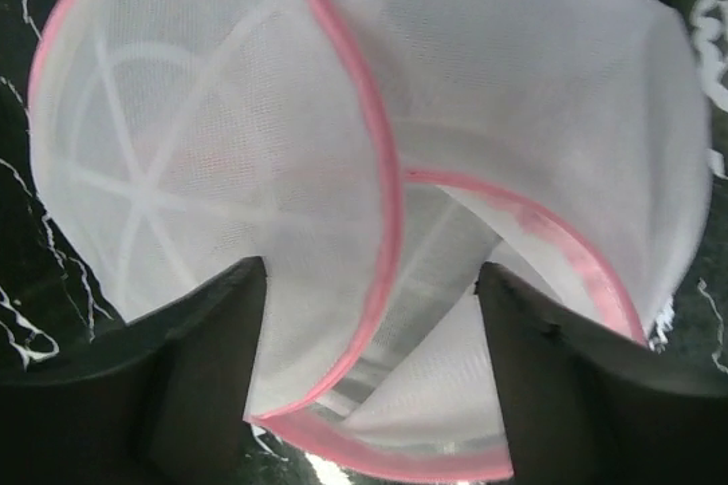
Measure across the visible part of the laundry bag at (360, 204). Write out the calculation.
True size ≈ 23.6 cm
Edges: (38, 185), (702, 225)
Size in pixels = √((702 − 38)² + (225 − 185)²) = 665 px
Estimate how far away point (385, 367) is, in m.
0.199
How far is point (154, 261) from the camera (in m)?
0.168
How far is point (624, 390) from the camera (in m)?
0.066
